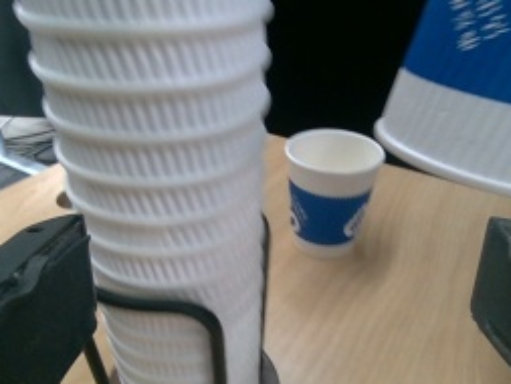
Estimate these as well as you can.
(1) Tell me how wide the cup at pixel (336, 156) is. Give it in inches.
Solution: about 2.5 in
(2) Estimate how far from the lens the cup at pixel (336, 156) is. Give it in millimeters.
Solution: about 384 mm
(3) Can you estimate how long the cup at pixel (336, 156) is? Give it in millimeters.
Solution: about 109 mm
